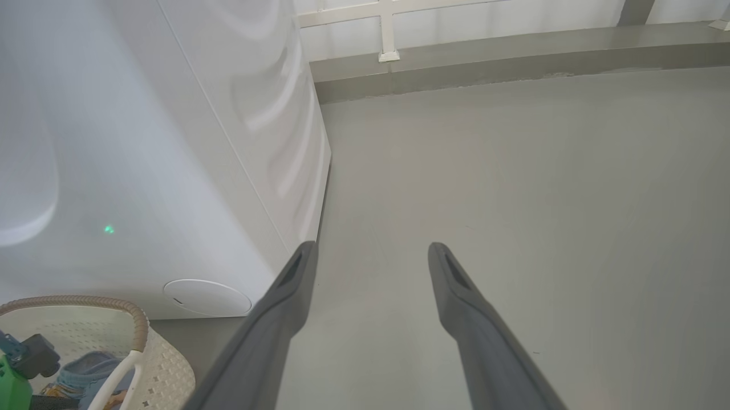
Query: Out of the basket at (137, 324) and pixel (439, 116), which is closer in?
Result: the basket at (137, 324)
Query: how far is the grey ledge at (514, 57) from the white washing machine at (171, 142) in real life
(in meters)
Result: 1.012 m
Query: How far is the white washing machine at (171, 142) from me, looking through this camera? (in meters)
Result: 0.202 m
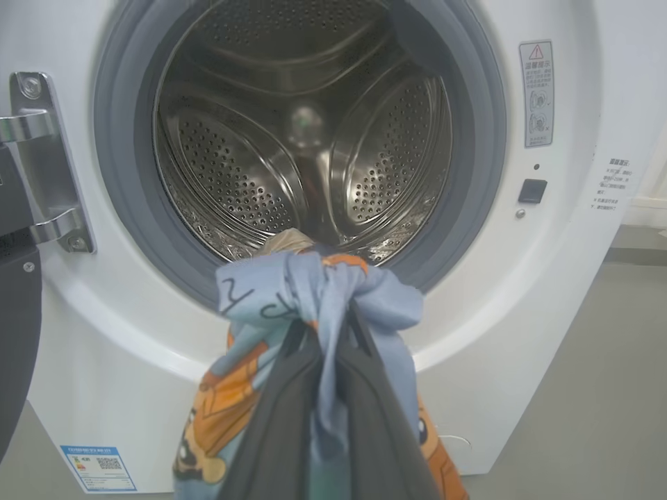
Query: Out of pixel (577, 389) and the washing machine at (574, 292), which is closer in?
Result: the washing machine at (574, 292)
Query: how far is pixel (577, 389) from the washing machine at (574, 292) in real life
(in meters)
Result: 0.506 m
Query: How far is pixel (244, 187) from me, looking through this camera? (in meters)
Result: 0.639 m
